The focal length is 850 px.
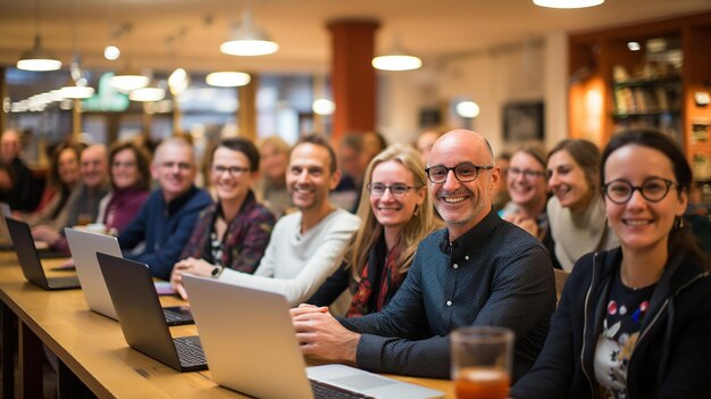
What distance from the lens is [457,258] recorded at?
2217 mm

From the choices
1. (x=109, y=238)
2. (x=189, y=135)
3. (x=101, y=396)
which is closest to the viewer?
(x=101, y=396)

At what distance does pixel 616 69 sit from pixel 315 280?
26.0ft

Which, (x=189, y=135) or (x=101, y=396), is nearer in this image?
(x=101, y=396)

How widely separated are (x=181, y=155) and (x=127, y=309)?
7.65ft

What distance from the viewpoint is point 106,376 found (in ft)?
6.75

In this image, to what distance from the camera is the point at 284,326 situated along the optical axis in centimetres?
165

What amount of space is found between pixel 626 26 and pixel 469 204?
8348 mm

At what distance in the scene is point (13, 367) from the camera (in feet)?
12.6

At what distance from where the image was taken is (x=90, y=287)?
2.89m

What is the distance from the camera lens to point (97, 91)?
44.8 ft

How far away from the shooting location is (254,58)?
1343 centimetres

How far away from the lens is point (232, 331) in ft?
5.95

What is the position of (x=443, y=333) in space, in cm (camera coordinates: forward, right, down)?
(222, 23, 35)

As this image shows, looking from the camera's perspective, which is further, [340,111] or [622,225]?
[340,111]

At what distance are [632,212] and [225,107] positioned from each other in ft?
43.9

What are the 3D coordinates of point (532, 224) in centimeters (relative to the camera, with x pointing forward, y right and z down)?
(397, 82, 12)

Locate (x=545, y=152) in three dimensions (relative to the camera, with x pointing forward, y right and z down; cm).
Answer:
(430, 96, -24)

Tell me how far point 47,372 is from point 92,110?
975 centimetres

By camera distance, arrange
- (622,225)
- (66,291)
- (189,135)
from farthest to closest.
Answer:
(189,135) → (66,291) → (622,225)

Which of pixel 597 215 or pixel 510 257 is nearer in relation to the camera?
pixel 510 257

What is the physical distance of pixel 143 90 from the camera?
32.6ft

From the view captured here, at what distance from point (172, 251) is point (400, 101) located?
1104 cm
